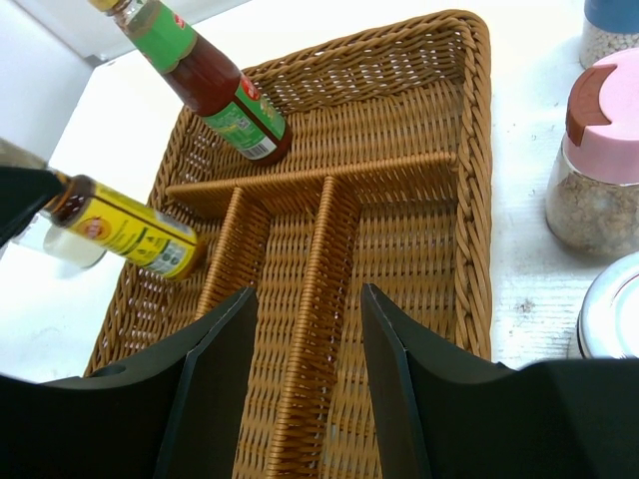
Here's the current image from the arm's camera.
For this image, determine the depth of the pink-lidded jar at pixel <593, 185>. Round it. Answer: roughly 7 in
Which way to the pink-lidded jar at pixel <593, 185> from the tool tip, left or right? Answer: right
I need the distance between the fingertips and the yellow label at pixel <125, 227>. Round it. Answer: roughly 7 in
gap between jaw tips and the wicker tray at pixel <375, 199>? Round it. Answer: roughly 6 in
